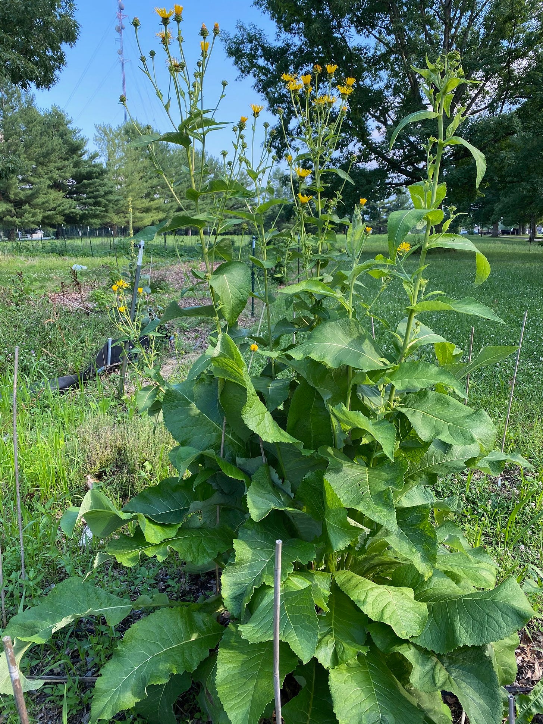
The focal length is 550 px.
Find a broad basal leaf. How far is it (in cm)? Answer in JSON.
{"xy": [66, 611], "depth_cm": 135.6}
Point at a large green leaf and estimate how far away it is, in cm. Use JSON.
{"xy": [181, 543], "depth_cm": 132.3}
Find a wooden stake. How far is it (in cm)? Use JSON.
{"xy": [17, 464], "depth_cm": 166.1}
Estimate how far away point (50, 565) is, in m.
1.848
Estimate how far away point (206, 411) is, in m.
1.513
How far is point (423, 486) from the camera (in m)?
1.441
